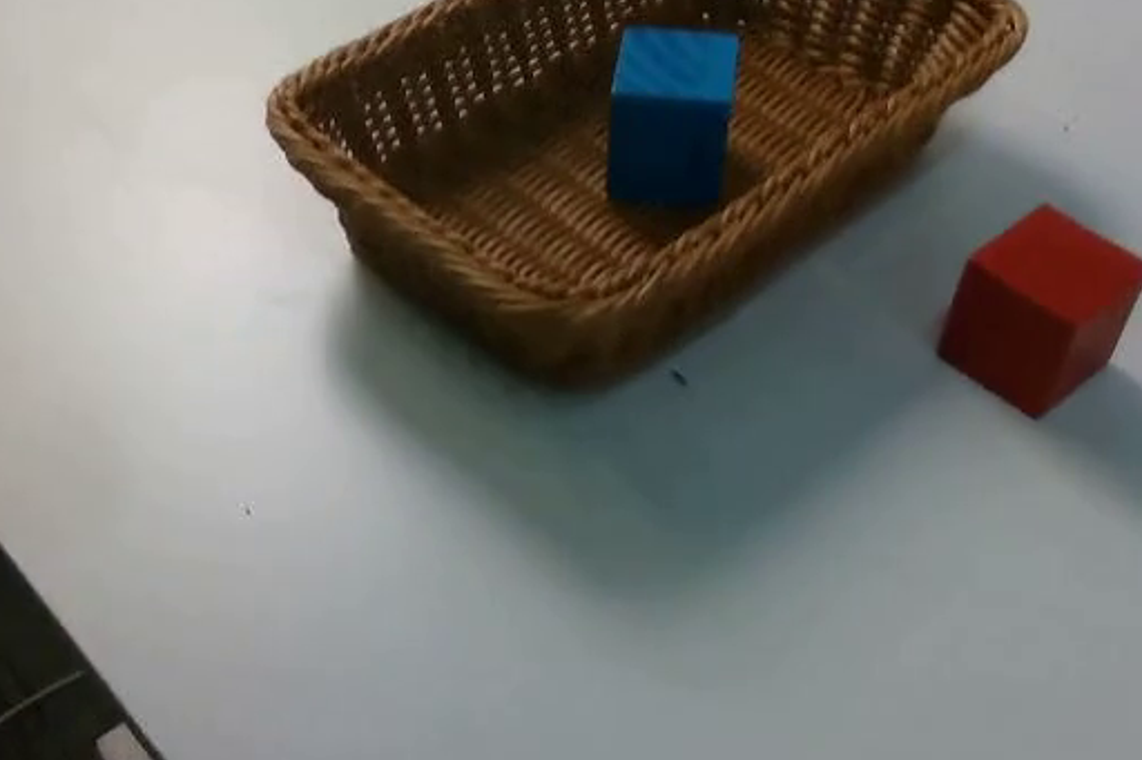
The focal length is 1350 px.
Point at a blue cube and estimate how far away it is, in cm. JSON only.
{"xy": [672, 112], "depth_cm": 56.4}
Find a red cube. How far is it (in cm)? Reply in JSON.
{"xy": [1040, 308], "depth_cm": 50.4}
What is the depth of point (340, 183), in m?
0.522
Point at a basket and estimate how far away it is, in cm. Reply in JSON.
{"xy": [440, 273], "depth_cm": 50.2}
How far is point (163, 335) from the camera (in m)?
0.570
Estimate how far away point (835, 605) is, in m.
0.481
